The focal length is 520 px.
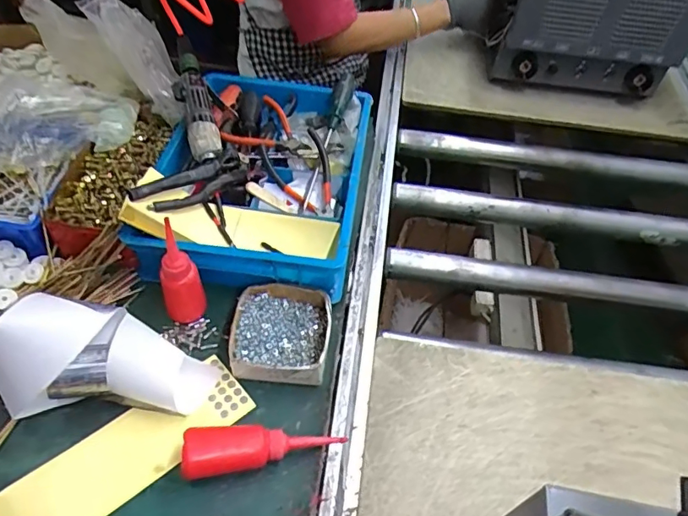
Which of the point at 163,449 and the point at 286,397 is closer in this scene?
the point at 163,449

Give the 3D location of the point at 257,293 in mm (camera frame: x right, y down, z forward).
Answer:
(-107, 43, 639)

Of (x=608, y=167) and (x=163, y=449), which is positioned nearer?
(x=163, y=449)

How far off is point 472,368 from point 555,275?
233 mm

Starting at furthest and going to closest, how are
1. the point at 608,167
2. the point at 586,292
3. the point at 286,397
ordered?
the point at 608,167, the point at 586,292, the point at 286,397

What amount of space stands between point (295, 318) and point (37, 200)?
36.1 cm

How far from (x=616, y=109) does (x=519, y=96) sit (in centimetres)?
19.5

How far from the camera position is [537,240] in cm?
122.4

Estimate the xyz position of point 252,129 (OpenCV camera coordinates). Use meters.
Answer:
(-0.138, -0.193, 0.776)

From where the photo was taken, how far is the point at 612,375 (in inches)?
25.97

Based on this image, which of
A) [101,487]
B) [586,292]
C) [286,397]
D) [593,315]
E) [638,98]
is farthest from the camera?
[593,315]

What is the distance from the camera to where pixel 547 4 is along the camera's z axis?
933mm

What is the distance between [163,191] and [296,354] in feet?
0.820

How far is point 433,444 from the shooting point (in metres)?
0.588

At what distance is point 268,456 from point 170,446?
4.17 inches

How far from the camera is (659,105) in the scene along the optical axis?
1.045 meters

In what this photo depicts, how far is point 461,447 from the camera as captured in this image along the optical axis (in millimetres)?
586

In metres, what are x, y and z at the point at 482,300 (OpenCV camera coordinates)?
(0.271, 0.084, 1.012)

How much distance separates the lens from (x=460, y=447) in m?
0.586

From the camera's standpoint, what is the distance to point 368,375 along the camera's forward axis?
633mm

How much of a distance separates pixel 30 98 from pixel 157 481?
0.509m

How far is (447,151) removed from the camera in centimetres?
99.0
